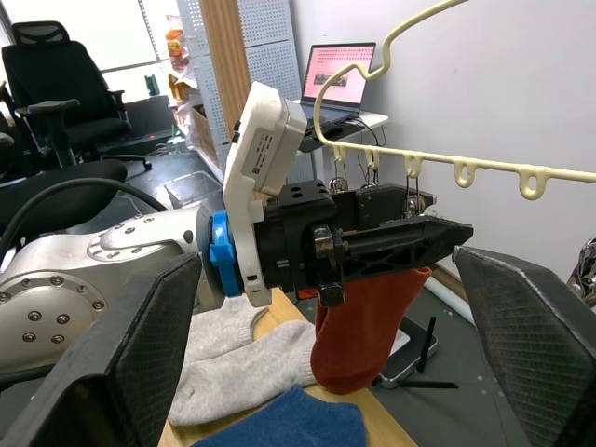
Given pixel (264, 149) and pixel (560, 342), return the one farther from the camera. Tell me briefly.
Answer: For pixel (264, 149) versus pixel (560, 342), the deeper object is pixel (264, 149).
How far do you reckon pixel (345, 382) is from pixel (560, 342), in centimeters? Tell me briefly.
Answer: The distance of pixel (345, 382) from pixel (560, 342) is about 33.8 cm.
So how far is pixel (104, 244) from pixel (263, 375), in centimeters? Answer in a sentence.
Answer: The real-world distance between pixel (104, 244) and pixel (263, 375) is approximately 27.9 cm.
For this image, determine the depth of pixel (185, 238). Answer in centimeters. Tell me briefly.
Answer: The camera's distance to pixel (185, 238) comes out to 18.5 cm.
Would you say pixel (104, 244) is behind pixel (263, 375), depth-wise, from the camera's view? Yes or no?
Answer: no
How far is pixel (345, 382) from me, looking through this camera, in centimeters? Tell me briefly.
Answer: In camera coordinates, pixel (345, 382) has a depth of 37.2 cm.
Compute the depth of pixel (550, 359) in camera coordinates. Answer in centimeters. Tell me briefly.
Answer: The camera sees pixel (550, 359) at a depth of 6.7 cm.
